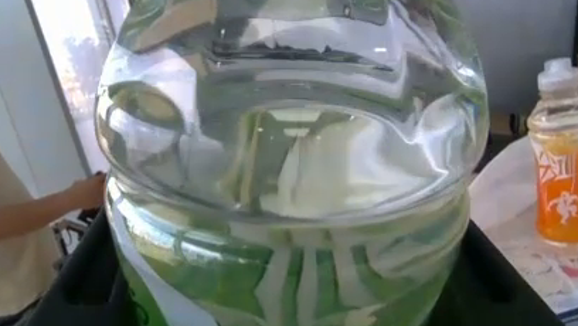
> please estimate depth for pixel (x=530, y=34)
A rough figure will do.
around 863 millimeters
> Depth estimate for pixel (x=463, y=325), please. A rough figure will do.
around 79 millimeters
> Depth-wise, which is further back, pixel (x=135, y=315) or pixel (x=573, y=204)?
pixel (x=573, y=204)
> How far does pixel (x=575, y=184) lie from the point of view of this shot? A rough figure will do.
around 571 millimeters
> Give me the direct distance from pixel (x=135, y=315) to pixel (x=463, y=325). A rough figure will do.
around 57 millimeters
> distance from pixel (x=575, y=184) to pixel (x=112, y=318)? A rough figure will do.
around 613 millimeters
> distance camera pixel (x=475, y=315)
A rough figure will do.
around 80 millimeters
